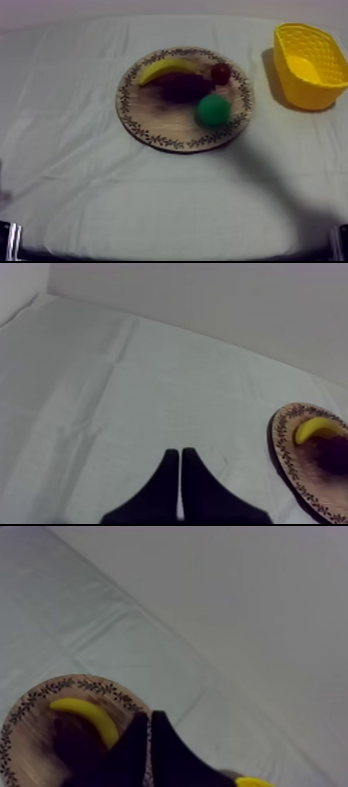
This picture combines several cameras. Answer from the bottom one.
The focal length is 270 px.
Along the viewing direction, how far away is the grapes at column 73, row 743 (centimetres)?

39.6 centimetres

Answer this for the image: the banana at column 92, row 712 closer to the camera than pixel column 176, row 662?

yep

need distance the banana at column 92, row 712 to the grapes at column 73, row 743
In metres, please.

0.071 metres

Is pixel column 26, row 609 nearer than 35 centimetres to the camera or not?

nope

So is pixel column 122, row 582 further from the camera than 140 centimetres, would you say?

nope

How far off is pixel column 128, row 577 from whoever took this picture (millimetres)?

615 millimetres

